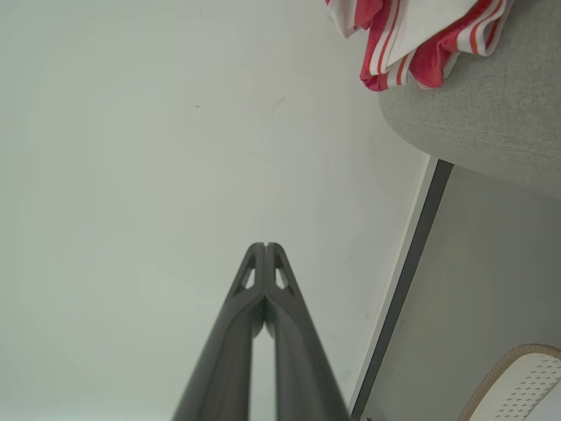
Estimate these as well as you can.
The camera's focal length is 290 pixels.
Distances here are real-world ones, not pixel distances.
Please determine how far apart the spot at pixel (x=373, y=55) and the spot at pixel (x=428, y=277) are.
The distance is about 66.9 centimeters.
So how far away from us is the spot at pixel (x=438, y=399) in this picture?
The camera is 65.2 centimeters from the spot at pixel (x=438, y=399).
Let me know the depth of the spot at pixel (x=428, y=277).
Estimated at 74.5 centimeters.
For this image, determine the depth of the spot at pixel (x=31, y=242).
I'd say 63.9 centimeters.
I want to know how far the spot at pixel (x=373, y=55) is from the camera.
The depth is 23.4 centimeters.
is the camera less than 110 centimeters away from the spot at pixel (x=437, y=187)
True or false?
True
